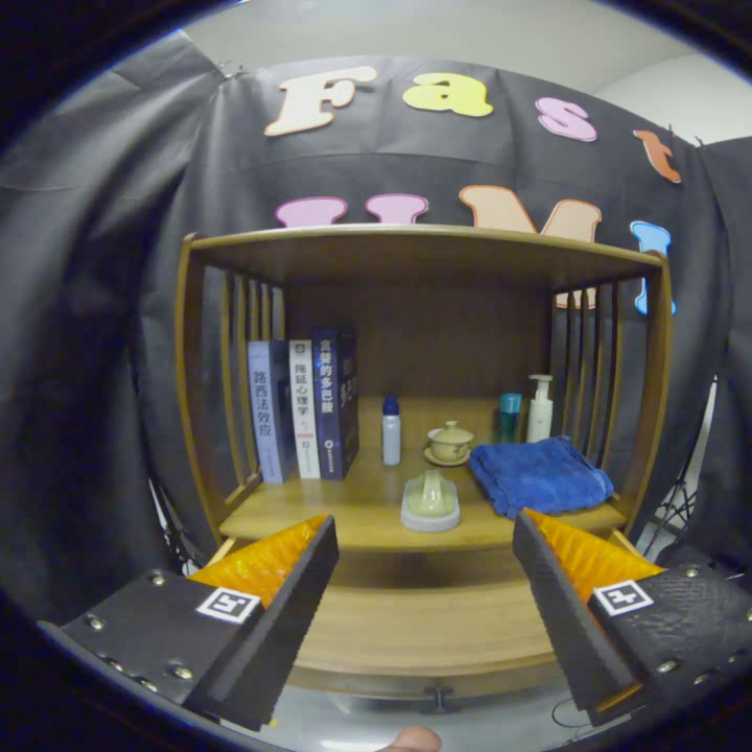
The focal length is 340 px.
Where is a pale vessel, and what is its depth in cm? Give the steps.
Position in the image: (430, 501)
Edges: (401, 500), (459, 500)
Span in the image = 459 - 401 = 58 px
Physical span ≈ 7.2 cm
Depth = focal length · physical span / span in the image = 340 · 7.2 / 58 = 42.2 cm
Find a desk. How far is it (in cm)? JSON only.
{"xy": [367, 517], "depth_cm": 41.5}
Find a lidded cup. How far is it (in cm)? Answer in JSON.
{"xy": [449, 441], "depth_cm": 57.6}
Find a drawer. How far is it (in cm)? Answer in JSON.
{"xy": [419, 626], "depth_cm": 33.4}
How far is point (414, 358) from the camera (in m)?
0.670
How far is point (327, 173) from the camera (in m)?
0.575
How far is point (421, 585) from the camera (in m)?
0.423
